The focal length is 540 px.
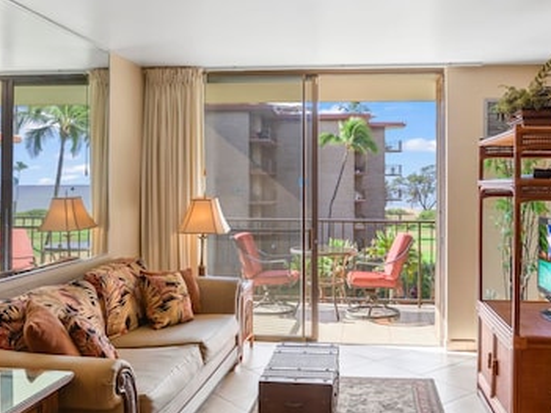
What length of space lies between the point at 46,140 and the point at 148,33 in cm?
100

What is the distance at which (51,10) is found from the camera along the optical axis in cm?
330

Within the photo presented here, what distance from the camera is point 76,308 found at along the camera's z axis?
2.95 m

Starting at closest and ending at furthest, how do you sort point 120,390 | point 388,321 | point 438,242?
point 120,390, point 438,242, point 388,321

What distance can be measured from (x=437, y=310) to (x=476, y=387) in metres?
1.30

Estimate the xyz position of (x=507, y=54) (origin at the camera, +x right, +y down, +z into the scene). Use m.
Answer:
(1.84, -1.20, 4.08)

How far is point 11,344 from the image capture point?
257 centimetres

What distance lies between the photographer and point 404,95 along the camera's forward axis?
522 cm

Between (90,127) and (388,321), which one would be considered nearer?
(90,127)

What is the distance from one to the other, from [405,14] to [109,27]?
1.95 m

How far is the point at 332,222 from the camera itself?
5.89 metres

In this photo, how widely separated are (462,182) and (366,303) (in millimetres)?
2100

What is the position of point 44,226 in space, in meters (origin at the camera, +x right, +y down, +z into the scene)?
(-1.45, 0.12, 3.49)

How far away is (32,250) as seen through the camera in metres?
3.35

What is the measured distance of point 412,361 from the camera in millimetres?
4298

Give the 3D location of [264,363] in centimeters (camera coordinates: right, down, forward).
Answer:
(-8, 122, 426)

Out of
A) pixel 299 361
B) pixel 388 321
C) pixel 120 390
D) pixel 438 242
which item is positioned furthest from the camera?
pixel 388 321

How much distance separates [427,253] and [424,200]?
785mm

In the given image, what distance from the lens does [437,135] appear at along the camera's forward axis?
481cm

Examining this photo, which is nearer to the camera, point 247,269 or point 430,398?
point 430,398

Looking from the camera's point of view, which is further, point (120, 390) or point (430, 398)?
point (430, 398)

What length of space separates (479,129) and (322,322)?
2.51 metres

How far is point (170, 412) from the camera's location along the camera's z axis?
9.06ft
